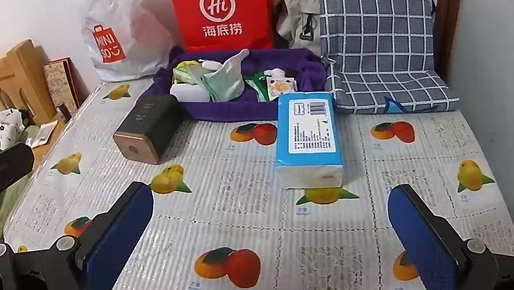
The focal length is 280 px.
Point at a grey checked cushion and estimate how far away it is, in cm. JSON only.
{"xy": [376, 25], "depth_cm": 55.0}
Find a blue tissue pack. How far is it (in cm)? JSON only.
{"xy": [309, 159], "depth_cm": 35.8}
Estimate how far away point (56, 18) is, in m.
0.747
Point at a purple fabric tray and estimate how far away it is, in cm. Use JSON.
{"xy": [246, 106], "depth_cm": 49.9}
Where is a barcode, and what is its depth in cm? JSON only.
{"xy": [316, 108], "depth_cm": 43.4}
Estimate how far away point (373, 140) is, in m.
0.441
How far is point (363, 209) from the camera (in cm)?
34.5
